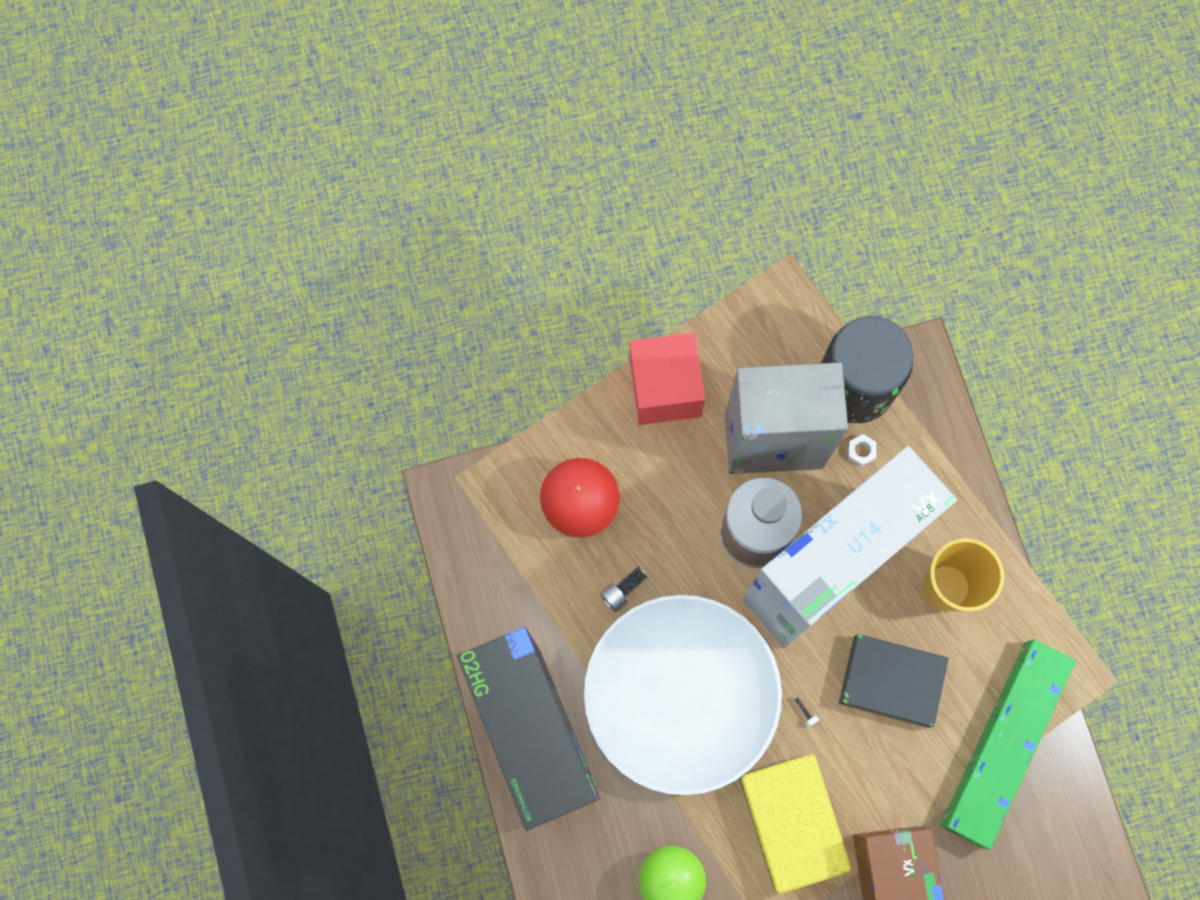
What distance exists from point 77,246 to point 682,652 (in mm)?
1237

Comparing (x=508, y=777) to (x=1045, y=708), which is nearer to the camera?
(x=508, y=777)

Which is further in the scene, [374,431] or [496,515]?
[374,431]

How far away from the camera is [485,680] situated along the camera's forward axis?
1183mm

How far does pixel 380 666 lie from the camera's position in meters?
2.02

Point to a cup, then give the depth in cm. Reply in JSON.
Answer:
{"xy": [963, 577], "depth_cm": 141.6}

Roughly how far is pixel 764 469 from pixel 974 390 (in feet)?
2.51

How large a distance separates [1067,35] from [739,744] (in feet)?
4.44

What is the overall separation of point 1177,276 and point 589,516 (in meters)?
1.17

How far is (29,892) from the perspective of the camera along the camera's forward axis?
1.96 m

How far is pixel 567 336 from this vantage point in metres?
2.12

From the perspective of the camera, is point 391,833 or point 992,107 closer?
point 391,833

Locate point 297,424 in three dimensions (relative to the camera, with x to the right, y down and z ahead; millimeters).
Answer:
(-430, -36, 2099)

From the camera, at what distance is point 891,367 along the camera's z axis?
135.1 centimetres

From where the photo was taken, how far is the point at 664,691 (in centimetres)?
139.7

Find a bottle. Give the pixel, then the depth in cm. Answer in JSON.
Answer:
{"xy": [760, 522], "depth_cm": 129.7}

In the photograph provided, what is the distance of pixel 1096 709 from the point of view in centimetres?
199.2

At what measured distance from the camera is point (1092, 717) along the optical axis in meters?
1.99

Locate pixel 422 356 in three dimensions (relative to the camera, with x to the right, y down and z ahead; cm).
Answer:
(-25.5, -13.4, 211.8)
